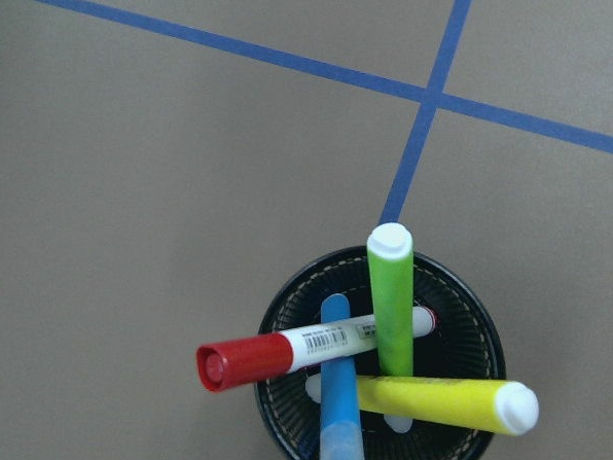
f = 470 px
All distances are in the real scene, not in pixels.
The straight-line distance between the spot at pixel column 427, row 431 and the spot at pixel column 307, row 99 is twenty centimetres.
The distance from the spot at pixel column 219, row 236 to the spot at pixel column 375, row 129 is twelve centimetres.
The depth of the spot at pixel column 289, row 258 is twenty-eight centimetres.
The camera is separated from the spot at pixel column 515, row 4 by thirty centimetres.
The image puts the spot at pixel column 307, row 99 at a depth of thirty centimetres.
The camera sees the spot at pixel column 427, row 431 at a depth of nineteen centimetres.
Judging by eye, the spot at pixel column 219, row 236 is twenty-nine centimetres from the camera.
